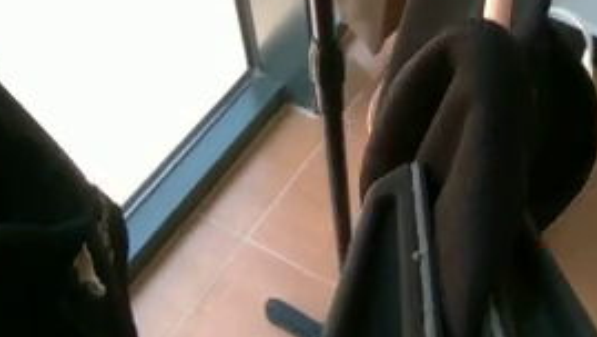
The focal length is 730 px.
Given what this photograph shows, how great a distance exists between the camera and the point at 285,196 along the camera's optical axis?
5.193 ft

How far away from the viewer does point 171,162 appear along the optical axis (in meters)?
1.615

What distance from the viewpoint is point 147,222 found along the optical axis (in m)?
1.534

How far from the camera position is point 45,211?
39.5cm

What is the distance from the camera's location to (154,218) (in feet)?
5.054

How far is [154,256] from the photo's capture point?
1.546 m

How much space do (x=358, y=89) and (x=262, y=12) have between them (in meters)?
0.347

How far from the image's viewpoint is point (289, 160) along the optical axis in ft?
5.366

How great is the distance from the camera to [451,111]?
12.6 cm

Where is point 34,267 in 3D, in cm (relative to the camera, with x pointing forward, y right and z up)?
(32.7, -11.5, -4.4)

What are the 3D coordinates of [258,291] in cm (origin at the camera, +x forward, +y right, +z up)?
(146.0, -7.8, -25.3)

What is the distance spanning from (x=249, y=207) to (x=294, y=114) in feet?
0.875

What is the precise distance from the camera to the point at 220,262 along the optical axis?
59.57 inches

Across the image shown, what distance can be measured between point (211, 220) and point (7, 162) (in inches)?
46.38

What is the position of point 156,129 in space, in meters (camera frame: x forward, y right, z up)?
(1.566, -0.294, 0.077)
